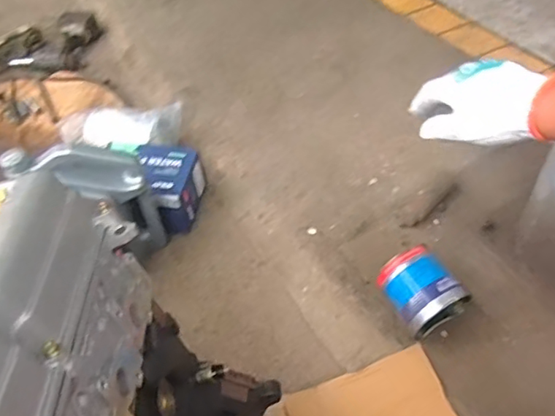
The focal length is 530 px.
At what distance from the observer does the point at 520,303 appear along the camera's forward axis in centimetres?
94.5

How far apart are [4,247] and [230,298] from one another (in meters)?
0.678

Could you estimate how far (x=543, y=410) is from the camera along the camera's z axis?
83.4 centimetres

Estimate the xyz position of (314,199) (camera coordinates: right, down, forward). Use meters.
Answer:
(0.080, -0.018, 1.147)

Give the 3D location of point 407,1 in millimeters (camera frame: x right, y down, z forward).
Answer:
(455, -723, 1853)

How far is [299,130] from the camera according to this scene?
1328mm

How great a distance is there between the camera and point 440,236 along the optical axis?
3.439 feet

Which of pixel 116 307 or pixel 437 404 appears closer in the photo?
pixel 116 307

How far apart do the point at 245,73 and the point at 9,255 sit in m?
1.258

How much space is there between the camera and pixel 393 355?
88.5cm

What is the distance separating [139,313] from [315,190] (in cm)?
66.9

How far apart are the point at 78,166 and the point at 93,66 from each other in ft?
2.527

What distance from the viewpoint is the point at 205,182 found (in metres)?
1.226

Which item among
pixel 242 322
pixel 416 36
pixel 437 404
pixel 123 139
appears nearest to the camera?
pixel 437 404

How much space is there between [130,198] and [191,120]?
1.390 feet

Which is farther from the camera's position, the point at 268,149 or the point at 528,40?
the point at 528,40

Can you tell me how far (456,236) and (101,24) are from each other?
4.448ft

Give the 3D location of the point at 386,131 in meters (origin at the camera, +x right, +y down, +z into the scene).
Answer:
(0.257, -0.180, 1.250)

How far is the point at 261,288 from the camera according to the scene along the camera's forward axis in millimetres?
1043

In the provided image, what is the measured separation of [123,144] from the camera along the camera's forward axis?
1209 mm

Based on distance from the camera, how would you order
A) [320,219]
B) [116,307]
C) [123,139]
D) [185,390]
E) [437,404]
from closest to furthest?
[116,307] < [185,390] < [437,404] < [320,219] < [123,139]

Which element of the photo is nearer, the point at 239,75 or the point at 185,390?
the point at 185,390

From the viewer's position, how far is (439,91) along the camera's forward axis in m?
0.561
